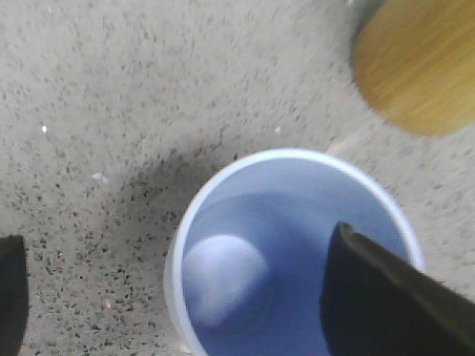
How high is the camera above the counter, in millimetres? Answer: It's 257 mm up.
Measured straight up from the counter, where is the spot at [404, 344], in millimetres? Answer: Its height is 174 mm.
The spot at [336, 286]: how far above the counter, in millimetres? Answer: Its height is 153 mm.
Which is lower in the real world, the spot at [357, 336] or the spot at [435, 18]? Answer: It's the spot at [435, 18].
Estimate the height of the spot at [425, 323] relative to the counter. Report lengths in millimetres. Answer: Its height is 180 mm.
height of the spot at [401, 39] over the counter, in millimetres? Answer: It's 51 mm up.
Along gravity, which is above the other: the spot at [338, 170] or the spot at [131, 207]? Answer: It's the spot at [338, 170].
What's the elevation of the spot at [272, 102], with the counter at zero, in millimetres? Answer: Its height is 0 mm.
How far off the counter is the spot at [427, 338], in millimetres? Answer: It's 181 mm up.
